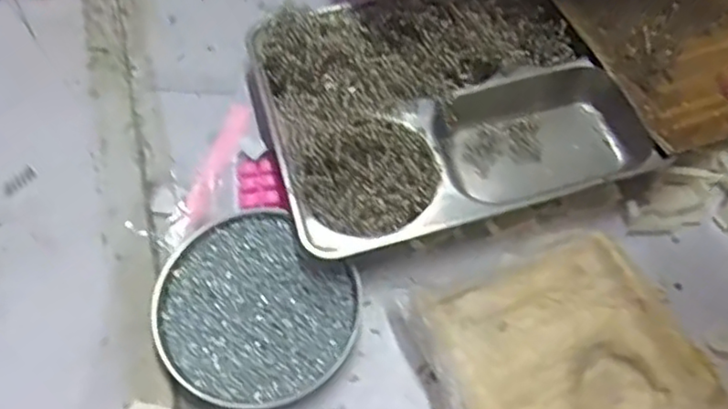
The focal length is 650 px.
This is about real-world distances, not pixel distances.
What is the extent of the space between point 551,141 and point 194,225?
28.5 centimetres

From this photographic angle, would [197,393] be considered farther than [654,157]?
No

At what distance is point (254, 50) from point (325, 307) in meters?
0.212

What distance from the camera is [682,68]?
504 millimetres

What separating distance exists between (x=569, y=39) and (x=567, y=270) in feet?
0.643

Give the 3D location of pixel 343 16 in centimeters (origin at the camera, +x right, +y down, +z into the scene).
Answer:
(-1.6, -15.2, 53.0)

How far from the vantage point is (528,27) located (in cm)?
53.3

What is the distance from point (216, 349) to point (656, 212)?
0.336 m

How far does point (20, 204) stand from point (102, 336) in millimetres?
129

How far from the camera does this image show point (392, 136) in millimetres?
473

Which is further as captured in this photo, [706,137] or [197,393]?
[706,137]

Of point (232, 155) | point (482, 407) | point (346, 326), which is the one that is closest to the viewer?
point (482, 407)

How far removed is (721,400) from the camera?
39.3 centimetres

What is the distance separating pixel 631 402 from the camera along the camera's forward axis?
423 millimetres

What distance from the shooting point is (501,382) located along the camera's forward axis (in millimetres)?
413

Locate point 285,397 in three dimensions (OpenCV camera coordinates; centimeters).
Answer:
(-5.1, 12.5, 42.3)

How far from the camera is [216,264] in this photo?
463mm

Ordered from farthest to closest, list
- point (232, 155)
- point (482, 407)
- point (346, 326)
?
1. point (232, 155)
2. point (346, 326)
3. point (482, 407)

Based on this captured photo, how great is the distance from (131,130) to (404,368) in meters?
0.285

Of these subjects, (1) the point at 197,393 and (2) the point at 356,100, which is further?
(2) the point at 356,100

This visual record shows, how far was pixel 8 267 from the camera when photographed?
0.473m

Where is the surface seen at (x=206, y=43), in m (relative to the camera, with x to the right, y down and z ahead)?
(-0.137, -0.141, 0.576)

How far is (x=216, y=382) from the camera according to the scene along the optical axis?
422 millimetres
